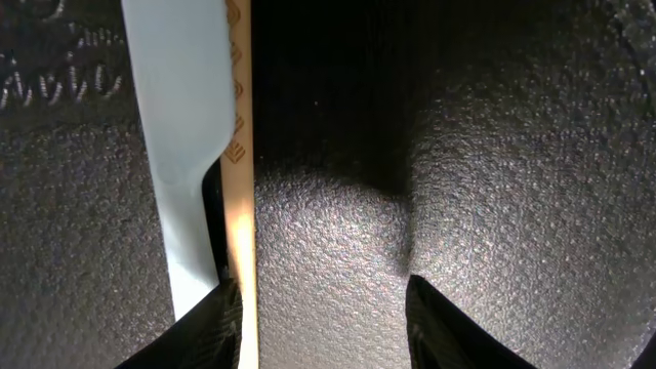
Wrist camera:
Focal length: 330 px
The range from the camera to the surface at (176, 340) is 60 mm.
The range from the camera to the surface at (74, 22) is 70 mm.
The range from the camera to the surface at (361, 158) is 83 mm.
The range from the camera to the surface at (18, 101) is 79 mm.
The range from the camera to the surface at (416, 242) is 96 mm.
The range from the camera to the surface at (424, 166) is 83 mm.
